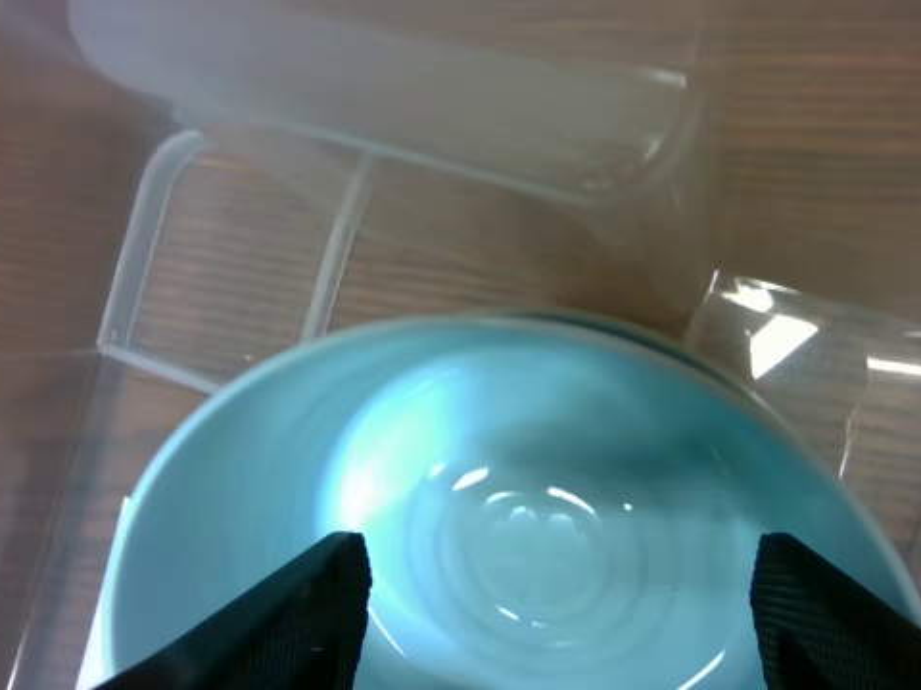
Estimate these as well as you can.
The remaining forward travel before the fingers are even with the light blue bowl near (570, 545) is 3.2 centimeters.
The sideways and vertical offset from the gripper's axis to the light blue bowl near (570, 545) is 0.4 centimeters to the right and 2.4 centimeters down.
